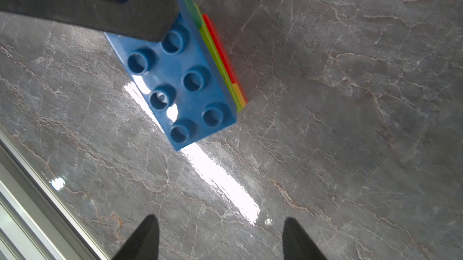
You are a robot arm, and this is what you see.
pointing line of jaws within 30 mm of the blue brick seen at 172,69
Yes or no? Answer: no
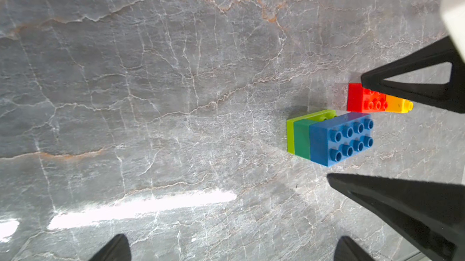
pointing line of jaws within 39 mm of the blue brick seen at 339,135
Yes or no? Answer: no
